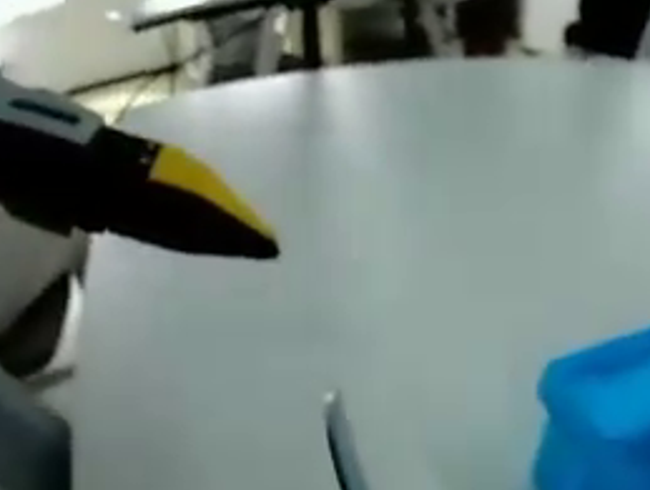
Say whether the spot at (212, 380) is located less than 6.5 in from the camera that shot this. no
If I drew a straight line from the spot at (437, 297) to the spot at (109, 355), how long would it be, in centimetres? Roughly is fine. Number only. 17
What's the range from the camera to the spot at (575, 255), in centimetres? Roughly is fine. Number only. 30
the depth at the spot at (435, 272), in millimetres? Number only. 288
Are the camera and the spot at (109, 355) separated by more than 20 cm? yes
